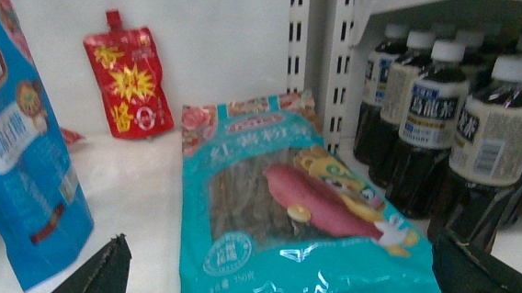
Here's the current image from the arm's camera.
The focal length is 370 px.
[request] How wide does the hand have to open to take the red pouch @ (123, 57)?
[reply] ~9 centimeters
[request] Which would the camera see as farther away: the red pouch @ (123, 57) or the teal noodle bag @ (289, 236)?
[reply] The red pouch
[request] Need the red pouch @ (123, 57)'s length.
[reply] ~17 centimeters
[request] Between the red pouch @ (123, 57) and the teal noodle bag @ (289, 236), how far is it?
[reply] ~36 centimeters
